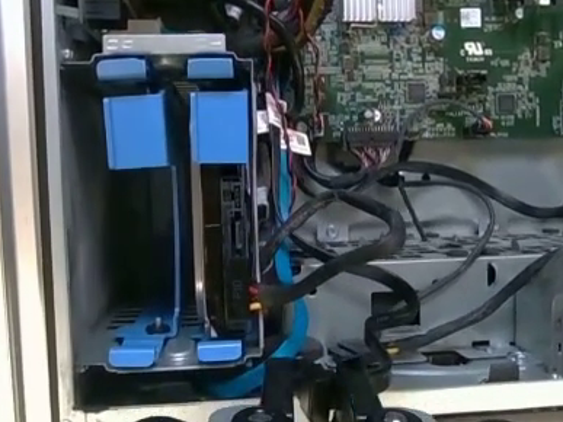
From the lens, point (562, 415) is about 8.6 inches away.
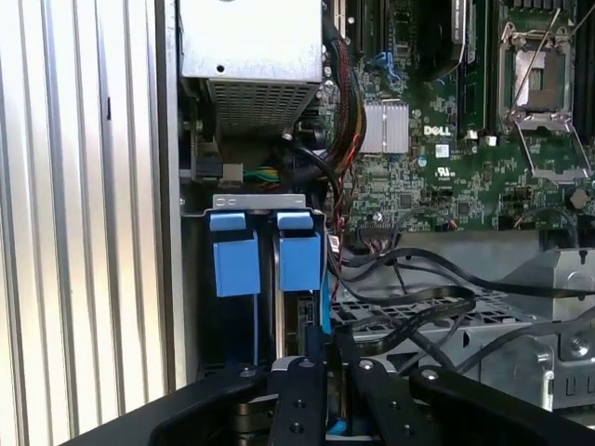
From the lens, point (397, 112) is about 12.3 inches away.
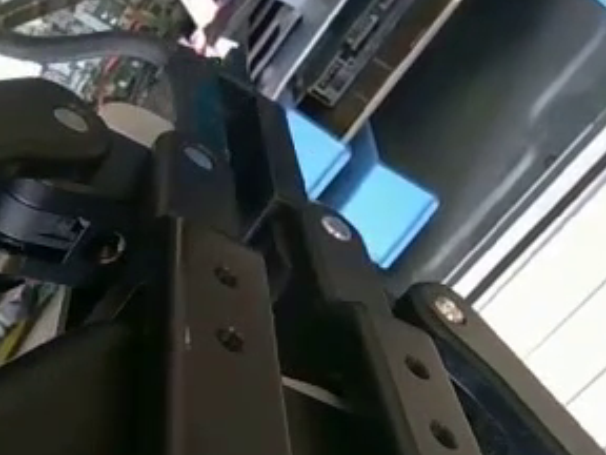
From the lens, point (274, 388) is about 3.3 inches away.
